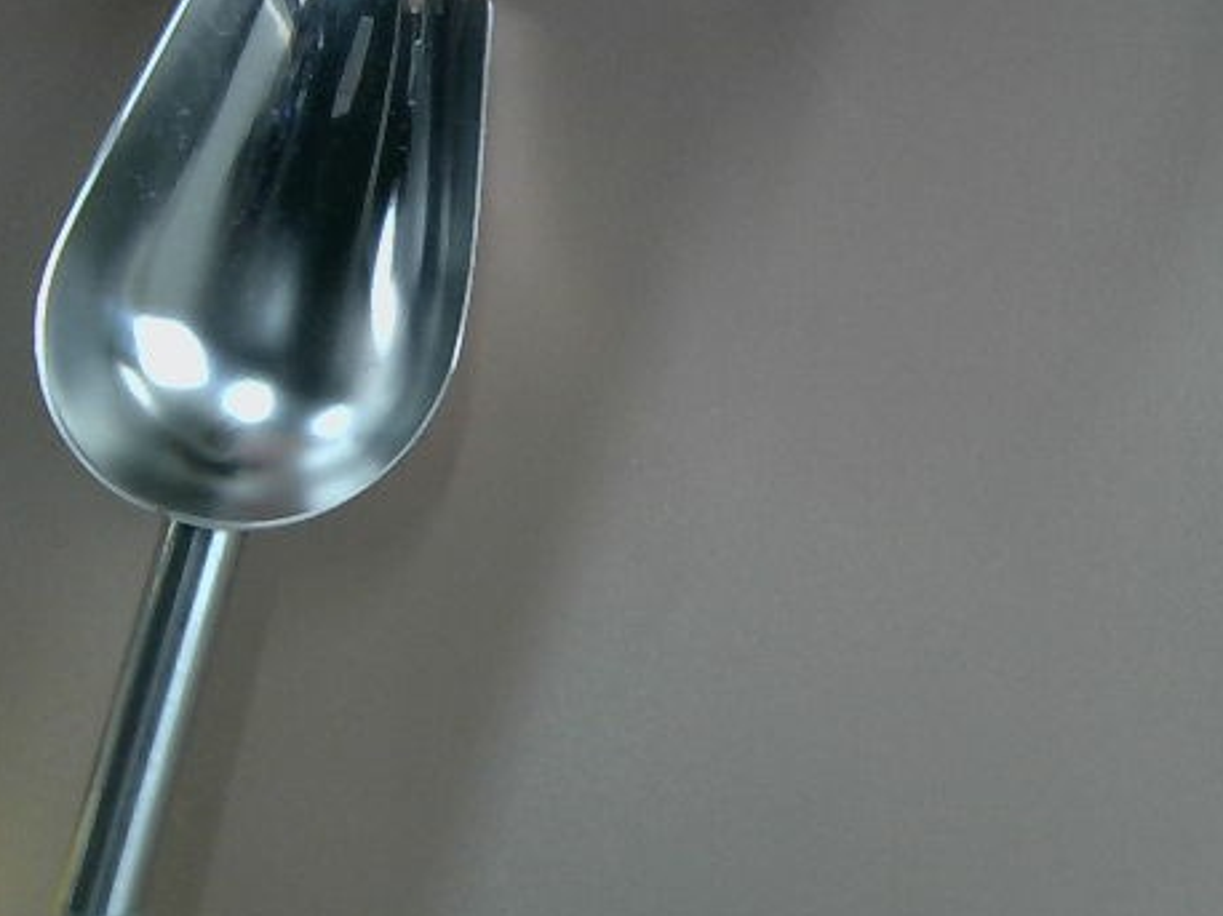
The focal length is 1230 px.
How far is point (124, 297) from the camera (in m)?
0.285
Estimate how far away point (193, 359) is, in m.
0.291
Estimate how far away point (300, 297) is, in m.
0.295
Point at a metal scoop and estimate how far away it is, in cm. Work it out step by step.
Pixel: (249, 316)
Edge pixels: (36, 333), (361, 489)
Apparent size = √((361 - 36)² + (489 - 333)²) = 361 px
Real size ≈ 8.2 cm
Depth = focal length · real size / apparent size = 1230 · 8.2 / 361 = 27.9 cm
